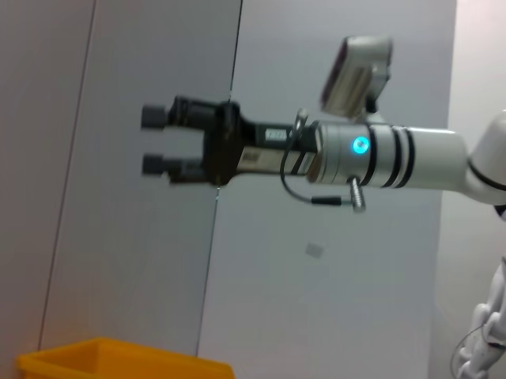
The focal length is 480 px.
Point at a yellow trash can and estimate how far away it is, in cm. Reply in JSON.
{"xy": [118, 362], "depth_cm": 60.5}
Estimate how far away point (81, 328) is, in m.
0.599
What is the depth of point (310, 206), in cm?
88.3
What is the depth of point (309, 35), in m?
0.926
